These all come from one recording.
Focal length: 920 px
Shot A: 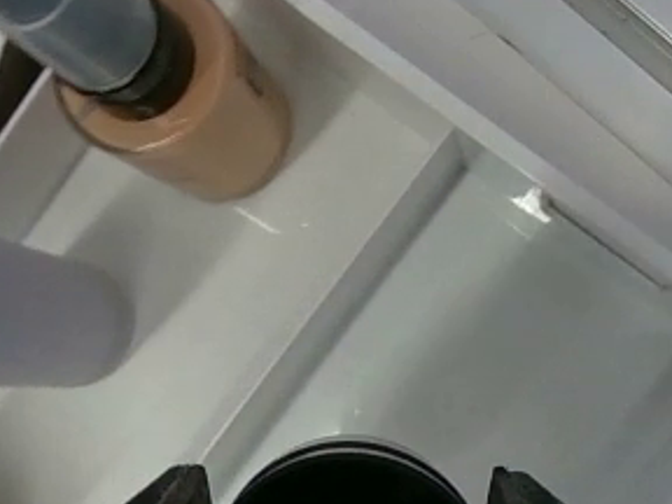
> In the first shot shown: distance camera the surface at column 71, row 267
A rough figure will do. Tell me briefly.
Close to 21 cm.
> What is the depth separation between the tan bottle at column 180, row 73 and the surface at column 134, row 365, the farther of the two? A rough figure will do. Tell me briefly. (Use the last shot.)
Roughly 6 cm farther from the camera.
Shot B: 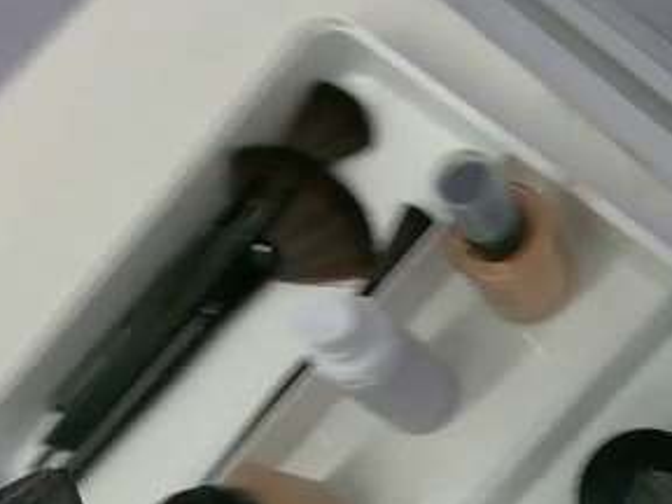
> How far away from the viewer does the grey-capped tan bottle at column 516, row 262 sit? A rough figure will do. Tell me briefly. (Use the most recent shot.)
Around 30 cm.
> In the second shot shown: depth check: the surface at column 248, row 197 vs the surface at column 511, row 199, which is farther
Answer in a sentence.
That's the surface at column 248, row 197.
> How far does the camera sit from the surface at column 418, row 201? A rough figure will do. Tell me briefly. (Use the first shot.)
Close to 22 cm.
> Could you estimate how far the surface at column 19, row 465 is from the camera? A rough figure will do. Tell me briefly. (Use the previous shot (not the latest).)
Close to 23 cm.
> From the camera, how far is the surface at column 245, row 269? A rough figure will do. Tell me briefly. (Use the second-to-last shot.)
Depth: 23 cm.
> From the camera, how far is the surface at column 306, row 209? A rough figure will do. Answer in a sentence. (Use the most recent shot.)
It's about 39 cm away.
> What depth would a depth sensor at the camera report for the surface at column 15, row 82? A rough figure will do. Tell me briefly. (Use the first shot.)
23 cm or so.
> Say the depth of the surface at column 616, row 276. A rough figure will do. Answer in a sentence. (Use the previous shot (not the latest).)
The depth is 21 cm.
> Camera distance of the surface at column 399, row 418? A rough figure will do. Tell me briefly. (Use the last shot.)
Roughly 33 cm.
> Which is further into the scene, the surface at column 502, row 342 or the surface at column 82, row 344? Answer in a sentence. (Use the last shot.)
The surface at column 82, row 344 is farther.
